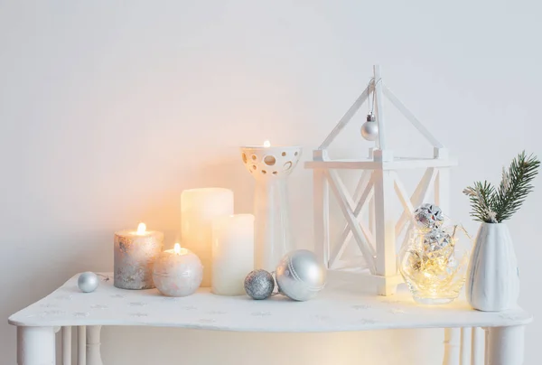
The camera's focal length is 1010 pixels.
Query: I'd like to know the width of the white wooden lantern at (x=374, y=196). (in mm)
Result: 209 mm.
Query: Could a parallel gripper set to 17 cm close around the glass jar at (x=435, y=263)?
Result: Yes.
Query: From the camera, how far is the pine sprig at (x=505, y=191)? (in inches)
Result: 57.3 in.
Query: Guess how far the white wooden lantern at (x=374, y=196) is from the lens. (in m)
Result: 1.537 m.
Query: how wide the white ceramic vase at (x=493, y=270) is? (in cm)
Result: 6.9 cm.
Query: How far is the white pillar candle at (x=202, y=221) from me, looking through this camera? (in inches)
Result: 62.6 in.
